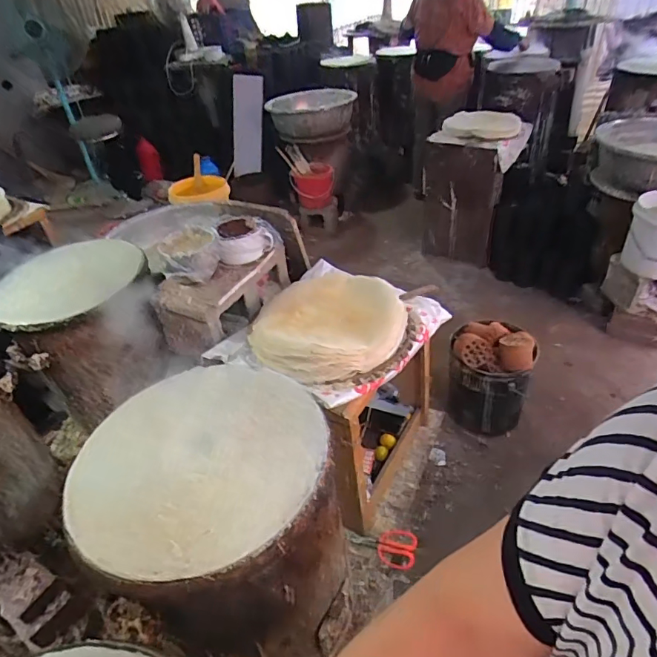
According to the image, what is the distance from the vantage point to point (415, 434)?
146.7 cm

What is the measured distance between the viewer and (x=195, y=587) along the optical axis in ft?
1.799

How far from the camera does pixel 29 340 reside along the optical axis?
3.787 feet

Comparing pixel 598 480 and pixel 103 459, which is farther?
pixel 103 459

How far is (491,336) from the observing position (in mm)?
1603

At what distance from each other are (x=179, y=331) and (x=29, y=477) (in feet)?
1.648

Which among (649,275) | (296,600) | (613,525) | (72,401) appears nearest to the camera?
(613,525)

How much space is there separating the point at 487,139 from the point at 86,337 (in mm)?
1871

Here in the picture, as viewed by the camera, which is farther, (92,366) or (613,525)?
(92,366)

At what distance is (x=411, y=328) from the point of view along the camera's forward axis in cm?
115.2

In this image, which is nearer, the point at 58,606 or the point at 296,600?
the point at 296,600

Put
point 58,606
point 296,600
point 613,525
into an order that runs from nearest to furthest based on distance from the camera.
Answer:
point 613,525 < point 296,600 < point 58,606

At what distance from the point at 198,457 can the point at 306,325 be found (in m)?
0.520

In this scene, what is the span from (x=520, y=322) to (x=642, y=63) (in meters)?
1.375

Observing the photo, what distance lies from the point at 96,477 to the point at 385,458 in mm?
902

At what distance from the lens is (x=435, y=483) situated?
1539 millimetres

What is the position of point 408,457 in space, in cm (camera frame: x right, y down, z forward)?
(24.3, 39.5, 141.6)

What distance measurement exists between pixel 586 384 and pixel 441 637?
1.667 m

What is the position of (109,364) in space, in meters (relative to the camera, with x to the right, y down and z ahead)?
(-0.579, 0.095, 1.225)

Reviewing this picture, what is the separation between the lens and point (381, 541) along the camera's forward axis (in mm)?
1227

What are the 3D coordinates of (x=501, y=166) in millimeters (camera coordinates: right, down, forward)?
(797, -746, 2135)

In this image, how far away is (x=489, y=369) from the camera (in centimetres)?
149.1

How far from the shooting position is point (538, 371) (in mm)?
1822
